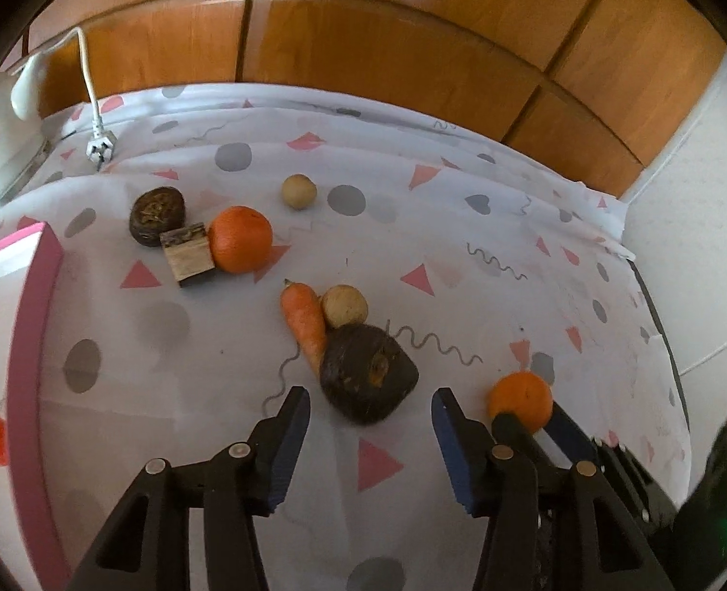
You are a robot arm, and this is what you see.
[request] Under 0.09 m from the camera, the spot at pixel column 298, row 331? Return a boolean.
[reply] false
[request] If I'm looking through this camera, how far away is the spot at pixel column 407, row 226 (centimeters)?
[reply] 23.0 cm
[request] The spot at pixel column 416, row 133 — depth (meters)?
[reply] 0.332 m
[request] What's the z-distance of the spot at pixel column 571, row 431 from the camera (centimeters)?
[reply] 13.0 cm
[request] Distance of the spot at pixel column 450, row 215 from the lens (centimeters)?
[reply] 25.5 cm
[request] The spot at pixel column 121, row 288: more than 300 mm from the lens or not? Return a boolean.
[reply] false
